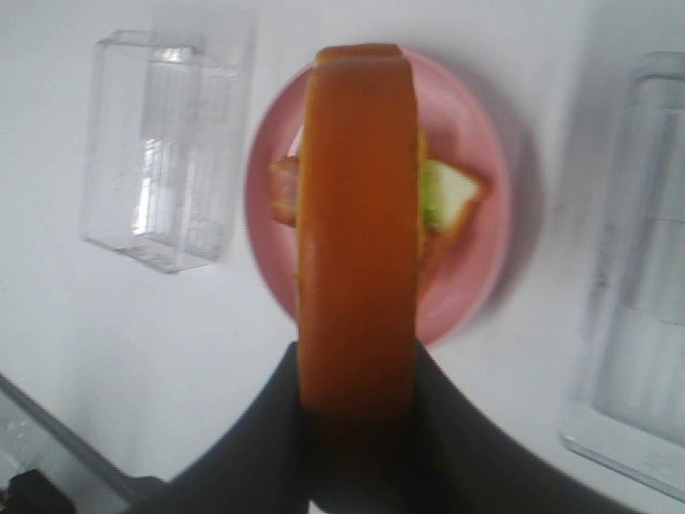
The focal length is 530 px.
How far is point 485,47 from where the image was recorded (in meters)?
0.335

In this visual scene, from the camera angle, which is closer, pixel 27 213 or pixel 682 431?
pixel 682 431

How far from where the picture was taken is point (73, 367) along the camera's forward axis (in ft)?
1.977

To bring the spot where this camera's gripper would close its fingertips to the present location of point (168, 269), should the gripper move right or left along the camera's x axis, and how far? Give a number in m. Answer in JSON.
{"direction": "left", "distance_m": 0.141}

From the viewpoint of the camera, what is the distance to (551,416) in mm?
317

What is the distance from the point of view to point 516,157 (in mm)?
326

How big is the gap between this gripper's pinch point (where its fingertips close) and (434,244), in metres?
0.206

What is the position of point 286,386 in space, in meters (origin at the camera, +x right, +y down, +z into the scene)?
(-0.010, 0.026, 0.095)

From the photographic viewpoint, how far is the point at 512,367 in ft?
1.081

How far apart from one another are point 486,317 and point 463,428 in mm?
268

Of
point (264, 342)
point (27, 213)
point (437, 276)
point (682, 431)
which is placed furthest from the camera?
point (27, 213)

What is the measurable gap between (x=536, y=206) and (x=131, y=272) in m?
0.398

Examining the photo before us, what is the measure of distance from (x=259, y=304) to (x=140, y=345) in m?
0.168

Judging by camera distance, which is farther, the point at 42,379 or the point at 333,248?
the point at 42,379

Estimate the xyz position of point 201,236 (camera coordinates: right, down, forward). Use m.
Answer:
(-0.126, -0.001, 0.478)

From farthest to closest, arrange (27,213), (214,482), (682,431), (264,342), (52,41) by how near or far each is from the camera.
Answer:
(27,213) → (52,41) → (264,342) → (682,431) → (214,482)

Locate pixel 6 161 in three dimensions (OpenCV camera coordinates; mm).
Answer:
(-416, -94, 670)

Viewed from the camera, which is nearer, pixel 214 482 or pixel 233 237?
pixel 214 482

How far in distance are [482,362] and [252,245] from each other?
18.4 centimetres

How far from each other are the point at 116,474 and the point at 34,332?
205 mm

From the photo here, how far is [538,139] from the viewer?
1.044ft

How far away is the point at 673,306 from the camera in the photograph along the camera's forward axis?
0.282 metres

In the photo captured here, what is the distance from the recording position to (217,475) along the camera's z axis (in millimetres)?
69

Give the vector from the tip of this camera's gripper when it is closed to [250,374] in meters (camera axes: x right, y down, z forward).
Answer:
(-0.077, 0.084, 0.330)

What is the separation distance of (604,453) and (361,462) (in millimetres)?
271

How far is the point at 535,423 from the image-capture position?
0.322m

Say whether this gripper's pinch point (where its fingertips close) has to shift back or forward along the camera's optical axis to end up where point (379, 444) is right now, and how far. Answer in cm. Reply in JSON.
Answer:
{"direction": "back", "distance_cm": 3.4}
